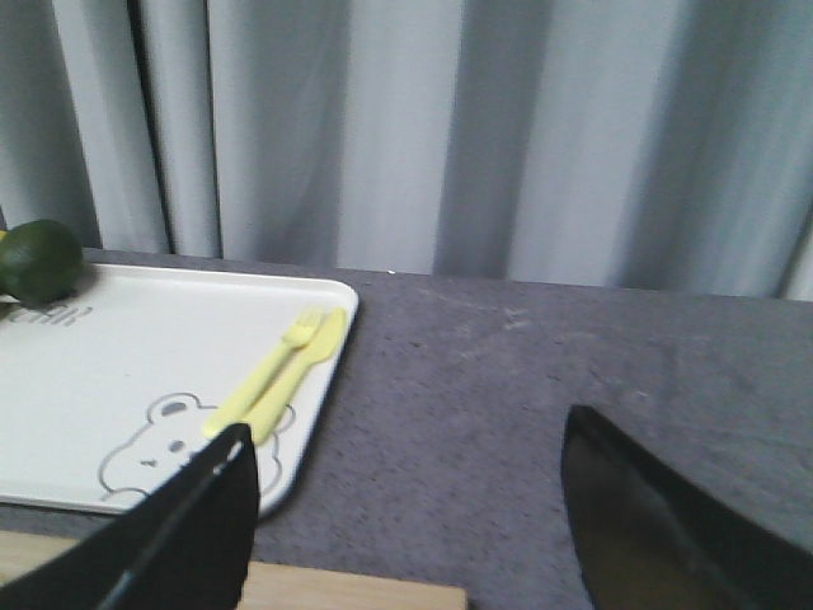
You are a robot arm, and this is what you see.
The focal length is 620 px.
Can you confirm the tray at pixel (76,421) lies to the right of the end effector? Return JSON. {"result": false}
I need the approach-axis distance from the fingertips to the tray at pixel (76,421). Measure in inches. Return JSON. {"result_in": 10.9}
